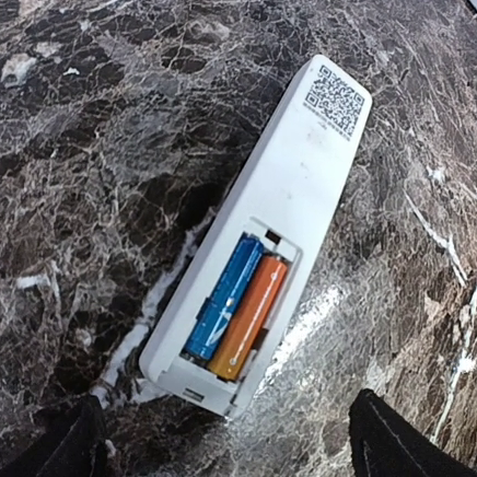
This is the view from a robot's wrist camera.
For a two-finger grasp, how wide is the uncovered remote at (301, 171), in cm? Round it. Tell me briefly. The uncovered remote at (301, 171) is approximately 4 centimeters in width.
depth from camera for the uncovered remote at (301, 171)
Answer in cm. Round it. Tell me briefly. The uncovered remote at (301, 171) is at a depth of 13 centimeters.
